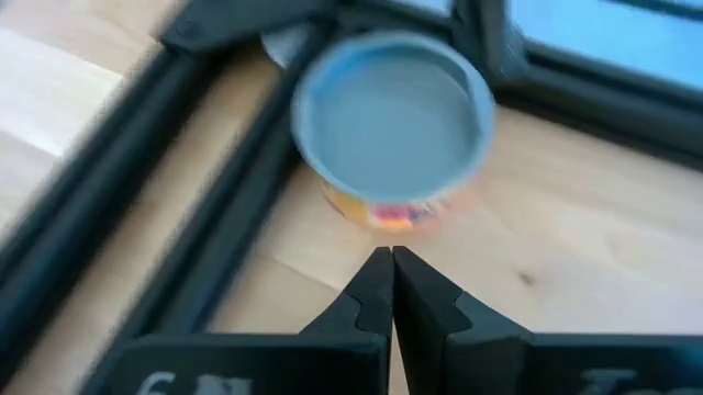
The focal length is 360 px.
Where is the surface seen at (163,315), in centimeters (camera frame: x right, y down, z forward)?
(-6.2, 3.7, 11.5)

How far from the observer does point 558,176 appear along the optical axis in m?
0.140

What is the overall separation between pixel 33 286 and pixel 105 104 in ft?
0.282

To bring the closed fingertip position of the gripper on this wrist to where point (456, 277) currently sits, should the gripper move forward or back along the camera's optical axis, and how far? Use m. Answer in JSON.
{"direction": "forward", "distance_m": 0.020}

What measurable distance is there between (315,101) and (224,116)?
57 millimetres

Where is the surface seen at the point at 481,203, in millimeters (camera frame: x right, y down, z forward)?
(50, 1, 139)

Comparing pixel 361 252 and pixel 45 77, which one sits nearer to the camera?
pixel 361 252

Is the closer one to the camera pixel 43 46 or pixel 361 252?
pixel 361 252

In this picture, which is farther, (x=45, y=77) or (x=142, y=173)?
(x=45, y=77)

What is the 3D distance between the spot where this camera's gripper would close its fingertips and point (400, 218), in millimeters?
22

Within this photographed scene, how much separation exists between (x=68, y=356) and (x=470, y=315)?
143 mm

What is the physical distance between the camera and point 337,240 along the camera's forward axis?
13.7cm

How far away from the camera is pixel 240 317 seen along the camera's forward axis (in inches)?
5.08

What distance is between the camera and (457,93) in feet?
0.396

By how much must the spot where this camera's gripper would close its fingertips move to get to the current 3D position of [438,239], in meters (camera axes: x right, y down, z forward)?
(0.022, -0.004, 0.025)

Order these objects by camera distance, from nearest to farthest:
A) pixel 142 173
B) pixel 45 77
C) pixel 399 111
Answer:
pixel 399 111 → pixel 142 173 → pixel 45 77

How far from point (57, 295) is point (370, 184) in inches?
4.74

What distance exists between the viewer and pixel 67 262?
127 mm

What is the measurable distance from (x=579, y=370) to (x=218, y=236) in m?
0.112

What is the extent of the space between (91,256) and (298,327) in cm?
8.5

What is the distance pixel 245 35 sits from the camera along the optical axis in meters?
0.145

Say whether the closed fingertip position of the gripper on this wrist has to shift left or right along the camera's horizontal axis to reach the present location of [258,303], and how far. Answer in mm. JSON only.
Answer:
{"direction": "left", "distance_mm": 45}

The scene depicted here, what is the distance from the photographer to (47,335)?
12.9cm

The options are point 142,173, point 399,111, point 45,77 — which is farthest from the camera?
point 45,77

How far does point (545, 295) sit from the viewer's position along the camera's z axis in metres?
0.126

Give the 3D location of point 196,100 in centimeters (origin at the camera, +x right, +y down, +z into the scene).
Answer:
(-6.9, -4.4, 15.4)

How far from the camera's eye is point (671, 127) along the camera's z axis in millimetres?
133
